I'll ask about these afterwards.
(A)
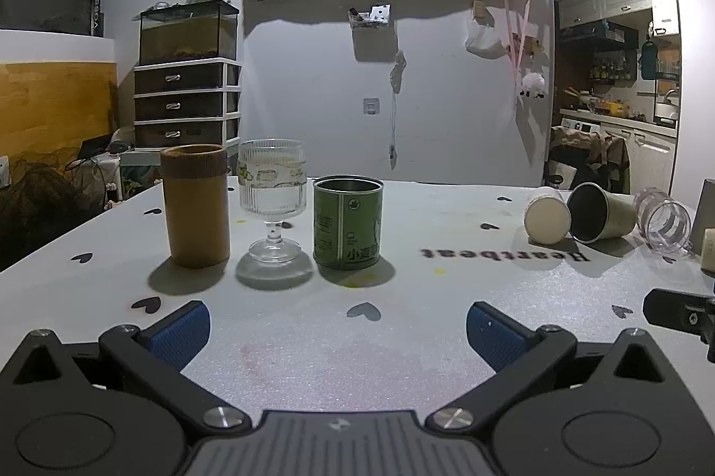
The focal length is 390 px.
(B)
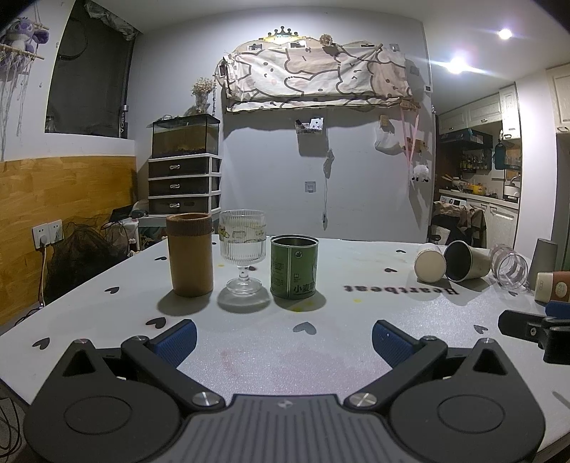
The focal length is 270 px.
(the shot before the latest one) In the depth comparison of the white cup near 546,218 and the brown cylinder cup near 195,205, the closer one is the brown cylinder cup.
